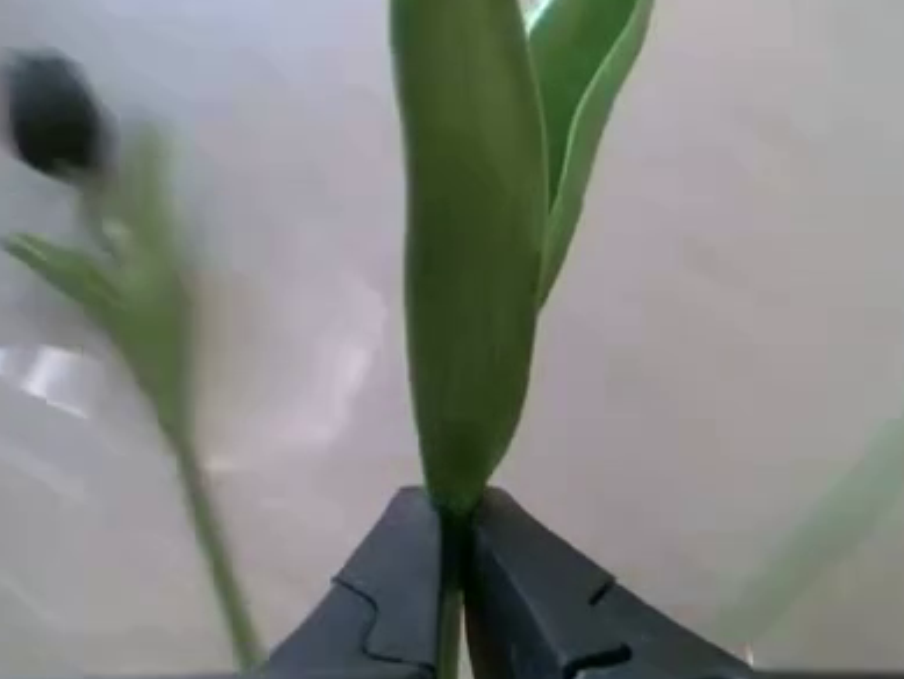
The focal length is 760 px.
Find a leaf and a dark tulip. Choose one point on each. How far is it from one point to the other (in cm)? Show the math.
Leaf: at (461, 63), depth ≈ 8.4 cm
Dark tulip: at (47, 103), depth ≈ 26.5 cm
Offset in the image plane ≈ 14.6 cm
Depth offset = 26.5 - 8.4 = 18.1 cm
Distance = √(offset in the image plane² + depth offset²) = √(14.6² + 18.1²) = 23.3 cm
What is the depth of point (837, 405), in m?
0.19
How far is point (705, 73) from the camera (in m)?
0.22
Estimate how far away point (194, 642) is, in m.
0.23
